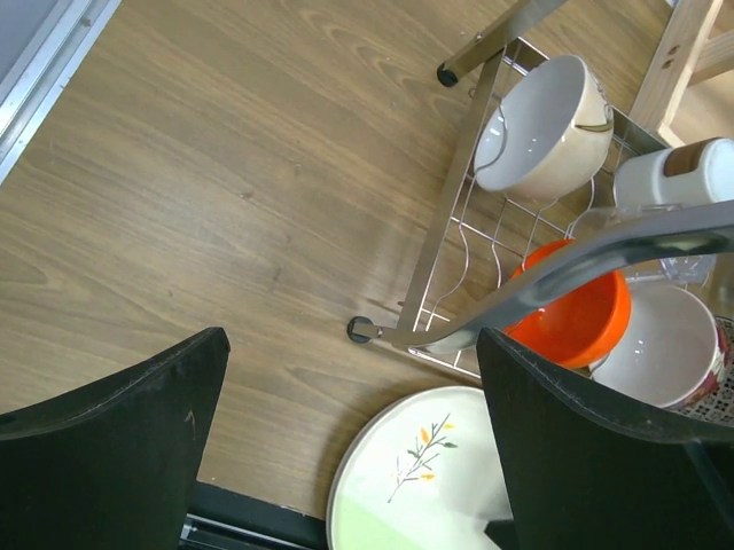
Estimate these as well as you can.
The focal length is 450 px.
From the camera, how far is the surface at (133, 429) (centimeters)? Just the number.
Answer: 9.2
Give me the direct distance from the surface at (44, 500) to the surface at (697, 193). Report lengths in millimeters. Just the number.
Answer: 473
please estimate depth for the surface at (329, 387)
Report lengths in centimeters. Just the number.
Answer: 38.9
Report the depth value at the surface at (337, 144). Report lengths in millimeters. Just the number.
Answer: 396
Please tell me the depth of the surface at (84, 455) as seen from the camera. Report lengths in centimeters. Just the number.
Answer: 7.6
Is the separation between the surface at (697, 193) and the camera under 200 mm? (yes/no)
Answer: no
